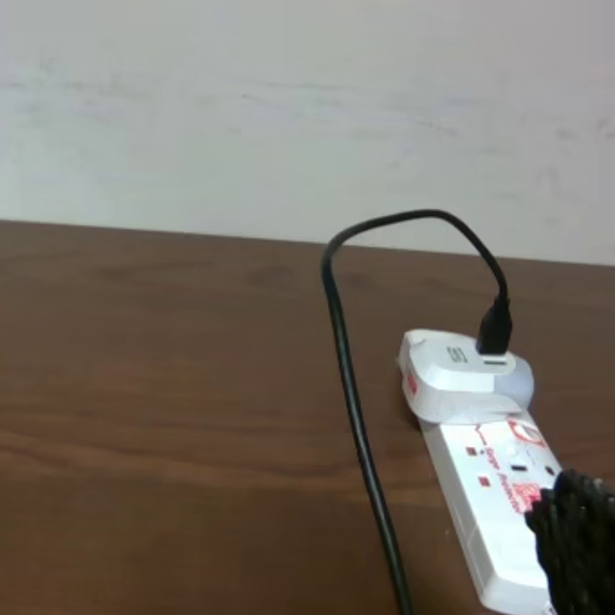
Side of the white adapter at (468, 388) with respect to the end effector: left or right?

right

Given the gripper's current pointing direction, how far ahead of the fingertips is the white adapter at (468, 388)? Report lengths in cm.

21.3 cm

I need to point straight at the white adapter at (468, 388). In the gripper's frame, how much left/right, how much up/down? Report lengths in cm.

right: 12.9 cm; down: 10.0 cm

